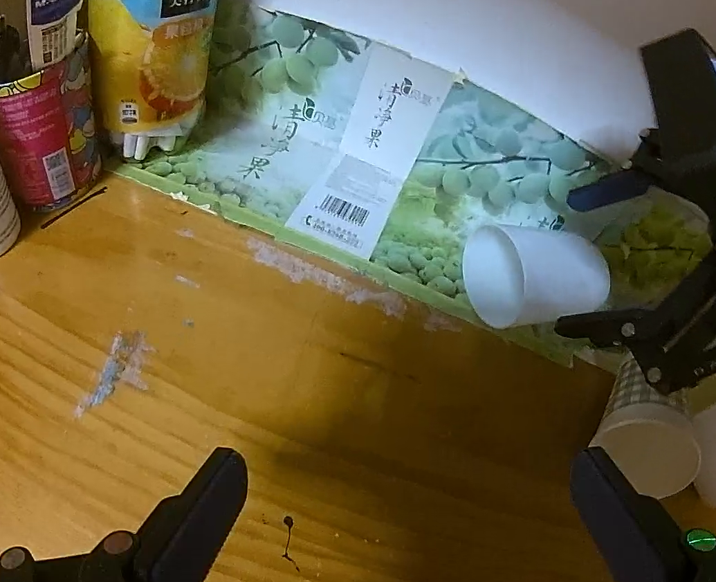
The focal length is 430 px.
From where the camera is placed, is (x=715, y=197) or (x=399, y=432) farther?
(x=399, y=432)

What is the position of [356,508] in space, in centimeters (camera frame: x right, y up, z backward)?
(-0.2, -9.9, -17.7)

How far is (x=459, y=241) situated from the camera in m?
0.299

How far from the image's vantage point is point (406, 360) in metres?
0.231

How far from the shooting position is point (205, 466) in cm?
9.6

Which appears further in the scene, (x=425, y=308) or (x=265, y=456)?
(x=425, y=308)

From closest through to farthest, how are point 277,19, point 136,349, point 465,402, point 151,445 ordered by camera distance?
point 151,445 < point 136,349 < point 465,402 < point 277,19

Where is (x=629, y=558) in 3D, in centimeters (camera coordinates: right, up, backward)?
(5.5, -5.4, -6.1)

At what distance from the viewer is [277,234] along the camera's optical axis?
0.260 meters

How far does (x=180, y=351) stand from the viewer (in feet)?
0.660

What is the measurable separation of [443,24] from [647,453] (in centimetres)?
28.4

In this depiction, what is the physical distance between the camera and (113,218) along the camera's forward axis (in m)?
0.238

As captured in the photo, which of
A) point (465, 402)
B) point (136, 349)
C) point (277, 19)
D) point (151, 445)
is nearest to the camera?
point (151, 445)

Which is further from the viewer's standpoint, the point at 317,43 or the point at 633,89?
the point at 317,43

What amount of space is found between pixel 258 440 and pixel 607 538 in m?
0.154

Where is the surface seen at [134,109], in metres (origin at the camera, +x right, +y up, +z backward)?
(-0.144, 0.118, -0.228)

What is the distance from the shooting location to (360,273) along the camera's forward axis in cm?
25.8

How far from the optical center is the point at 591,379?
0.259 m

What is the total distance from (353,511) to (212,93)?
32.0 centimetres

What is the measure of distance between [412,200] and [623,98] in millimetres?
170

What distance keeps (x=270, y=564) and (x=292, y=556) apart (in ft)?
0.036

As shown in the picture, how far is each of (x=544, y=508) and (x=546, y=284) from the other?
12.9cm

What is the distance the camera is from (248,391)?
0.199 metres
